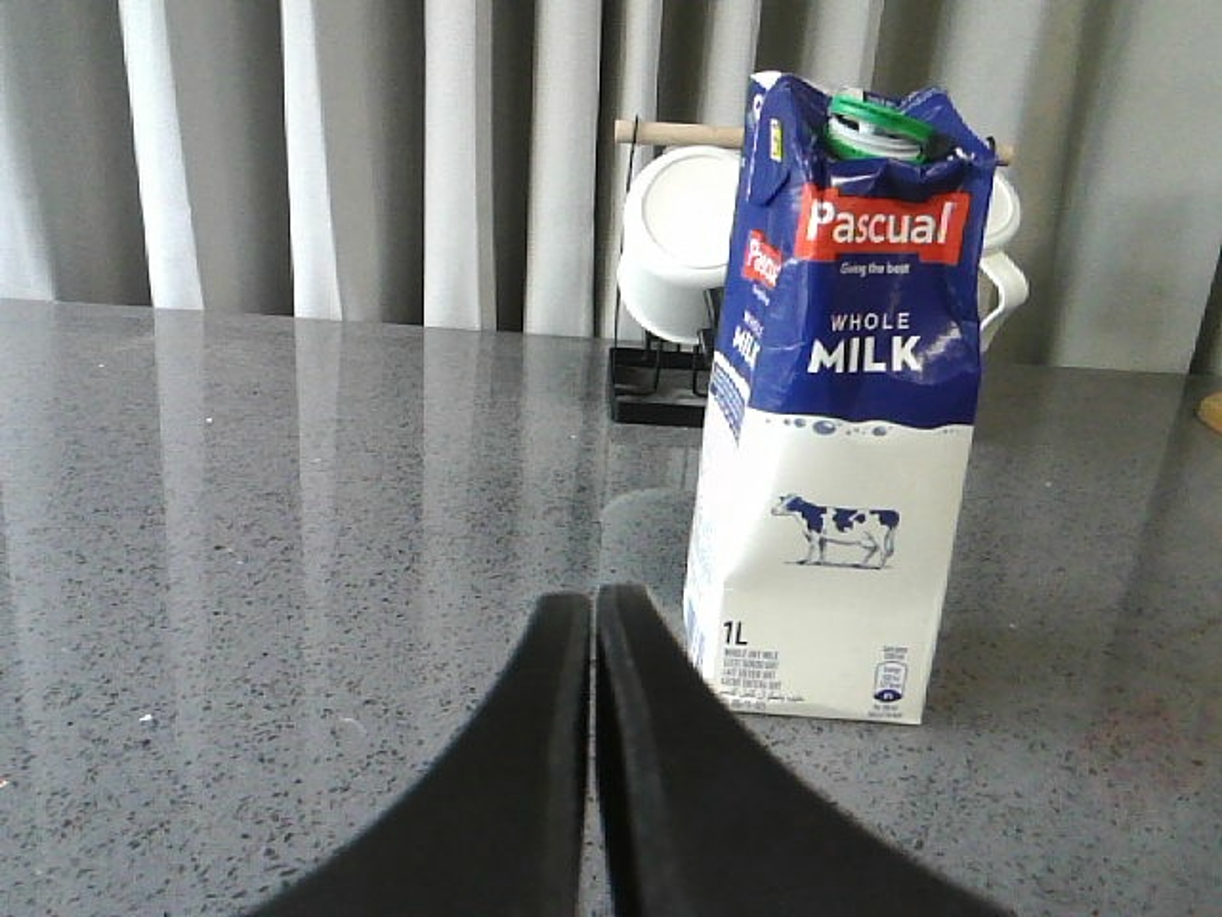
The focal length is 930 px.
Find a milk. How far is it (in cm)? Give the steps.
Pixel: (842, 402)
Endpoints: (799, 714), (884, 99)
Apparent span = √((884 - 799)² + (714 - 99)²) = 621 px
Real span ≈ 19.3 cm
Distance from the camera = focal length × real span / apparent span = 930 × 19.3 / 621 = 28.9 cm
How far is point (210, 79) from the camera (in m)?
0.716
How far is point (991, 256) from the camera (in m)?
0.518
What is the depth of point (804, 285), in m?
0.256
